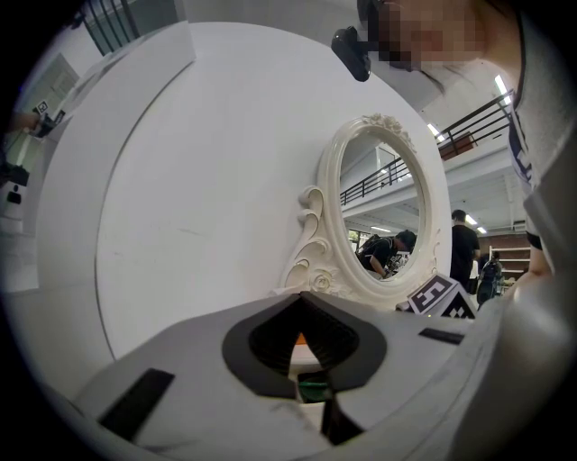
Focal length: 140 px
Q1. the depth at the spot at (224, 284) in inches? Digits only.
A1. 11.6

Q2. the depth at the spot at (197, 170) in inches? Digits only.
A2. 11.7

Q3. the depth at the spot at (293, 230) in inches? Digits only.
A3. 12.9

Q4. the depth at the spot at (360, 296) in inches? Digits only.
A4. 13.2

